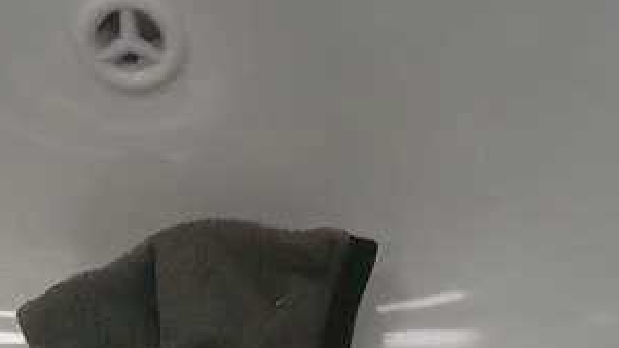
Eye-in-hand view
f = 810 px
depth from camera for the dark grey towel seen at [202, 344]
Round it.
Approx. 21 centimeters.
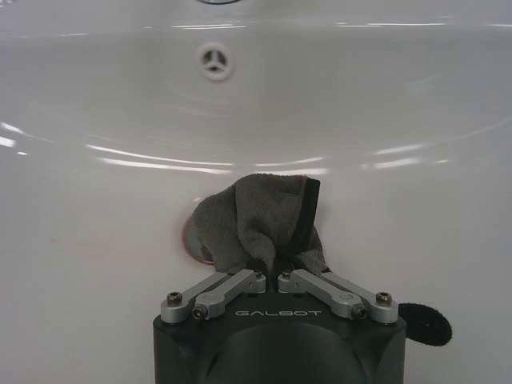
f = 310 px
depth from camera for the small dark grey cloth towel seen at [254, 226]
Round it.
Approx. 19 centimeters.
